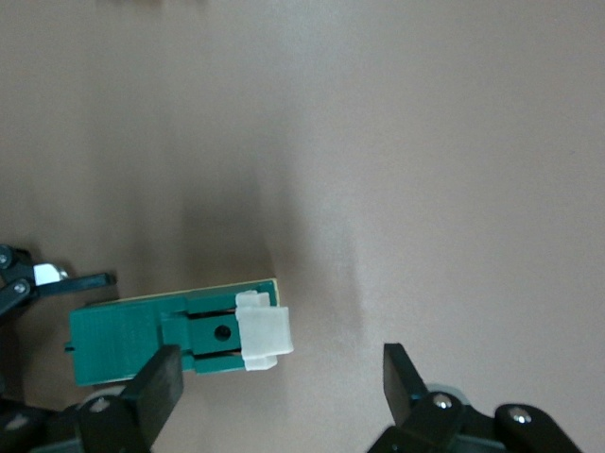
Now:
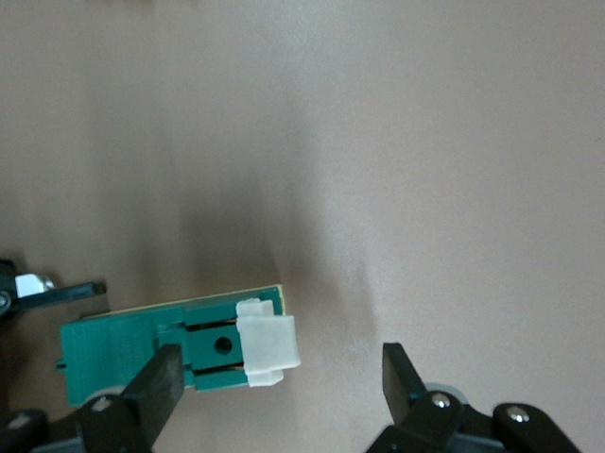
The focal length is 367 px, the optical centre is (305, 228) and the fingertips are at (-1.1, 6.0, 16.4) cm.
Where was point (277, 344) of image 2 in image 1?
[273, 332]
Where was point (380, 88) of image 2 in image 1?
[374, 97]
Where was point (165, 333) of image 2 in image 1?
[168, 321]
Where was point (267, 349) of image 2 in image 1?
[263, 337]
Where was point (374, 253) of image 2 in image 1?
[363, 251]
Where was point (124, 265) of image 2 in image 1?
[131, 256]
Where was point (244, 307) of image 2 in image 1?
[243, 298]
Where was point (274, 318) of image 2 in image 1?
[270, 309]
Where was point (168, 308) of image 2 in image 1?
[171, 297]
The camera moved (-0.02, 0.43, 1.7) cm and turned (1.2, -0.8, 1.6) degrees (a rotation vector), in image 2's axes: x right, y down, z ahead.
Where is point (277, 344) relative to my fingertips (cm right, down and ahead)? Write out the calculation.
In image 1: (273, 332)
Lens distortion: small
Corrected for the turn = (273, 332) rotated by (-1.2, 0.8, -1.6) degrees = (281, 341)
Parallax in x = 281 − 277 = 4 px, too small to triangulate
Estimated depth ≈ 16.6 cm
Right of the camera = (x − centre x) × depth ÷ focal length = (277 − 305) × 16.6 ÷ 367 = -1.3 cm
Down from the camera = (y − centre y) × depth ÷ focal length = (344 − 228) × 16.6 ÷ 367 = 5.2 cm
From the fingertips = (right, down, depth) − fingertips = (-1.3, 5.2, 16.6) − (-1.1, 6.0, 16.4) = (-0.2, -0.8, 0.2) cm
Is that point where the fingertips would close? yes
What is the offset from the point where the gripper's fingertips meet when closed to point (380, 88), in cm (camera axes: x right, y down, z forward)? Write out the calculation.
In image 1: (374, 97)
Lens distortion: small
Corrected for the turn = (374, 97) rotated by (-1.2, 0.8, -1.6) degrees = (375, 103)
Parallax in y = 103 − 88 = 15 px
Pixels from centre = 103 − 228 = -125 px
Depth = (focal length × move down − pixels from centre × move ahead) ÷ parallax = (367 × 0.43 − (-125) × 1.7) ÷ 15 = (157.81 − (-212.5)) ÷ 15 = 370.31 ÷ 15 = 24.7 cm
Right of the camera = (x − centre x) × depth ÷ focal length = (380 − 305) × 24.7 ÷ 367 = 5.0 cm
Down from the camera = (y − centre y) × depth ÷ focal length = (88 − 228) × 24.7 ÷ 367 = -9.4 cm
From the fingertips = (right, down, depth) − fingertips = (5.0, -9.4, 24.7) − (-1.1, 6.0, 16.4) = (6.1, -15.4, 8.3) cm
Is that point where the fingertips would close? no
